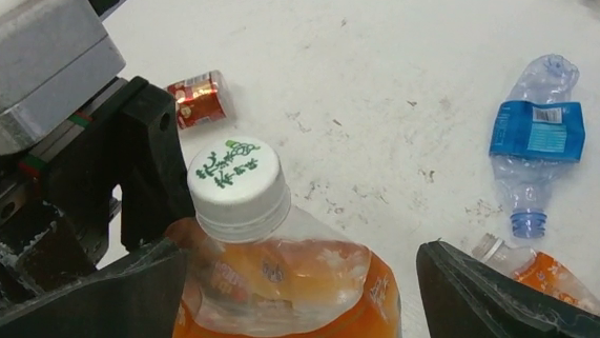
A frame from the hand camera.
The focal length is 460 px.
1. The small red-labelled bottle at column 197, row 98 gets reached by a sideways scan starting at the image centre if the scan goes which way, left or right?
left
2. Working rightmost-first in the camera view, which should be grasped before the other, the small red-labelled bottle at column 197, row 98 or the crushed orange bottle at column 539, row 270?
the crushed orange bottle
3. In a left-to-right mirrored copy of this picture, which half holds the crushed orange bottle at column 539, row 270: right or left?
left
